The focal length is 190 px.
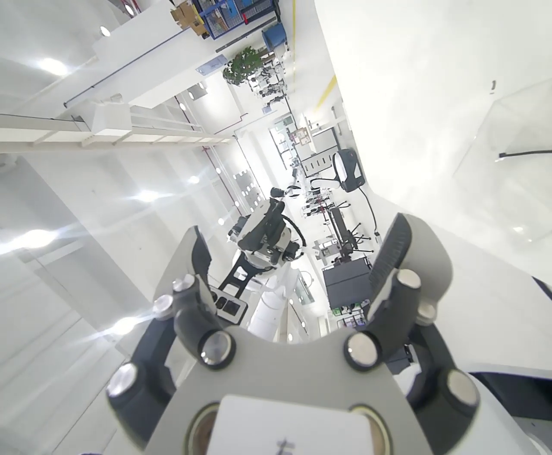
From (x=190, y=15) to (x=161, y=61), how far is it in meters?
1.103

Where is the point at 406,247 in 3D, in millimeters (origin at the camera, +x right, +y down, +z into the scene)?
(47, 14, 79)

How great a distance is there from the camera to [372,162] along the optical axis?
22.18 inches

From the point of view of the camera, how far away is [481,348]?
1620mm

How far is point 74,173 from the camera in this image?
3.933m

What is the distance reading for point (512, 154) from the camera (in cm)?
18.5

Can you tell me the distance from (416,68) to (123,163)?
6.384m

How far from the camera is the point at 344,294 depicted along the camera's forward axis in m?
4.583

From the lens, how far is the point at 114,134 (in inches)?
169.81

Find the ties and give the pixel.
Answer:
(526, 153)

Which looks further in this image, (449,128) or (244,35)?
(244,35)

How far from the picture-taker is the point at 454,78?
214 mm

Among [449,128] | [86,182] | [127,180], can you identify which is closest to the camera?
[449,128]

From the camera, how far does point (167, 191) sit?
5.463m

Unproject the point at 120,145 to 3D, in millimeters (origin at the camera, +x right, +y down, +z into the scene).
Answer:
(-4378, -1712, 4912)

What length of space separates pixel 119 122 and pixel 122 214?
79.02 inches

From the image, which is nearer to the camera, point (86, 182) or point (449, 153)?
point (449, 153)

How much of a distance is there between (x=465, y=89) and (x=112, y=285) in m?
5.640
